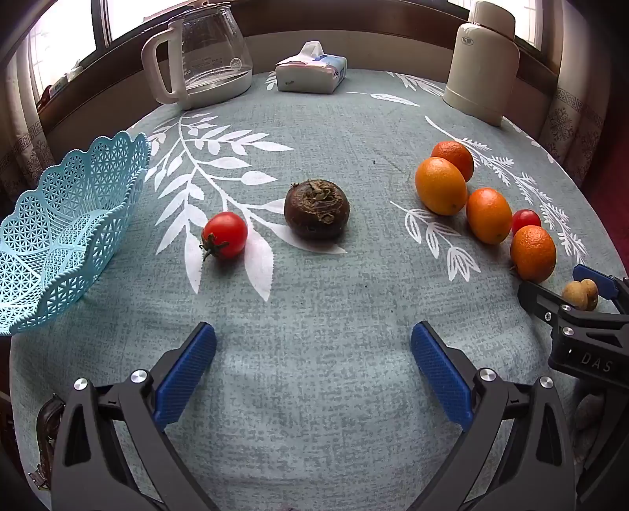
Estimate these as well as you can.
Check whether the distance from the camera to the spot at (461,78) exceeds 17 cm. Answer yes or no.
yes
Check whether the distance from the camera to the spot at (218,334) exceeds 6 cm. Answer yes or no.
yes
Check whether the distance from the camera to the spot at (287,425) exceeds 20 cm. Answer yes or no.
no
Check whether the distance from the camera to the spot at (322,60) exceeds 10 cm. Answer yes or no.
yes
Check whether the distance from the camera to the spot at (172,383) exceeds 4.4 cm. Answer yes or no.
yes
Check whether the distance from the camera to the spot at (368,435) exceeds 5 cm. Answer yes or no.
yes
